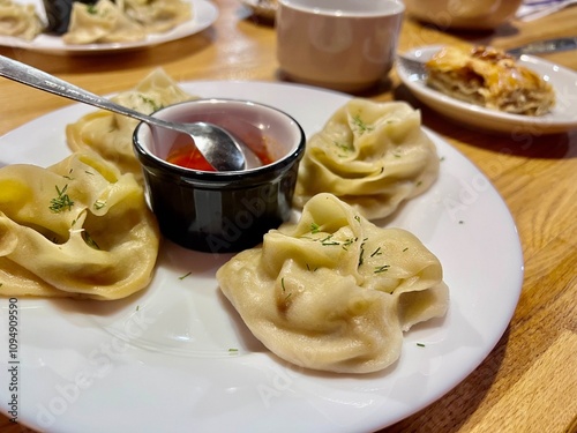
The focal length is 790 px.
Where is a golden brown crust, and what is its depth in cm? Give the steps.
Location: (489, 80)
Endpoints: (428, 61), (554, 101)
Size in the image = sqrt((554 - 428)**2 + (101 - 61)**2) = 132 px
Physical size ~ 7.8 cm
Distance from the camera = focal length * physical size / size in the image = 790 * 7.8 / 132 = 46.7 cm
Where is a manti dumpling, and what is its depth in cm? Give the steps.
Location: (335, 288)
Endpoints: (219, 283), (448, 292)
Size in the image = sqrt((448 - 219)**2 + (292 - 283)**2) = 229 px
Physical size ~ 8.8 cm
Distance from the camera = focal length * physical size / size in the image = 790 * 8.8 / 229 = 30.4 cm
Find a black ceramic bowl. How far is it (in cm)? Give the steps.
Location: (223, 192)
Endpoints: (151, 208), (304, 139)
Size in the image = sqrt((304 - 151)**2 + (208 - 139)**2) = 168 px
Physical size ~ 7.3 cm
Distance from the camera = focal length * physical size / size in the image = 790 * 7.3 / 168 = 34.3 cm
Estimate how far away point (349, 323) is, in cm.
29.5
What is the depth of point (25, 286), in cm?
30.2
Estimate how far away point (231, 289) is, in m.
0.313
